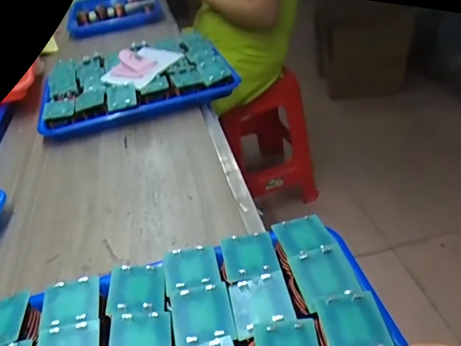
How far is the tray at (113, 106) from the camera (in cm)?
72.2
